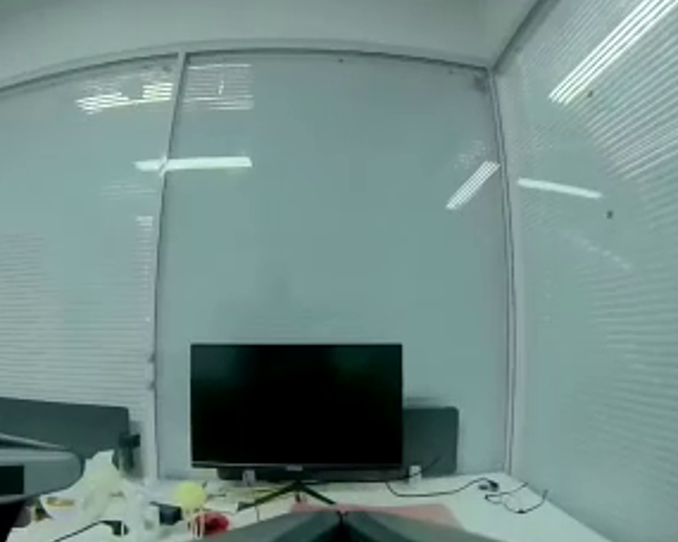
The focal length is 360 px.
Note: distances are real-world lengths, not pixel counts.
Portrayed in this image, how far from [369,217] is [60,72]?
4.898 feet

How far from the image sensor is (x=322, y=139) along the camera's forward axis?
1282 millimetres

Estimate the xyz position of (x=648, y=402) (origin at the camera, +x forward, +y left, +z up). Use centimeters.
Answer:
(60.0, -67.1, -25.3)

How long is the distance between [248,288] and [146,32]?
1.242m

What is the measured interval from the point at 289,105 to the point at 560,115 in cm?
90.0

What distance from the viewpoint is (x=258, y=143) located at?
126.8 centimetres

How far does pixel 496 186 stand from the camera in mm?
1285

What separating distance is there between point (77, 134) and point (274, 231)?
934 mm

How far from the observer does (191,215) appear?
1.208 meters

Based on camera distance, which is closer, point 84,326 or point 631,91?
point 631,91

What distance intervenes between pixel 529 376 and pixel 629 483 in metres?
0.492

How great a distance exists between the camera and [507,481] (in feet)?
3.263

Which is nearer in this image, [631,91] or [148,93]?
[631,91]

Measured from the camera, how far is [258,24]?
1.376m

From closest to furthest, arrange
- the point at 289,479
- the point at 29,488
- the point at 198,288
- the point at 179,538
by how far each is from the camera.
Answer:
the point at 29,488 < the point at 179,538 < the point at 289,479 < the point at 198,288

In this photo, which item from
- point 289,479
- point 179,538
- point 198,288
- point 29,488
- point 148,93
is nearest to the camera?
point 29,488

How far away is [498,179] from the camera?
50.83 inches

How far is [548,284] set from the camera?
3.332ft

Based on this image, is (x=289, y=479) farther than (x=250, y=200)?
No

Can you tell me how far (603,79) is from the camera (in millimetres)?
790

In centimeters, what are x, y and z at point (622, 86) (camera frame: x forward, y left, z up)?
(72.8, -67.5, 47.8)

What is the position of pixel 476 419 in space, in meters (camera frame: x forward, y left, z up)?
(1.122, -0.481, -0.499)

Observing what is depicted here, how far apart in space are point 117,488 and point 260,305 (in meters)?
0.725
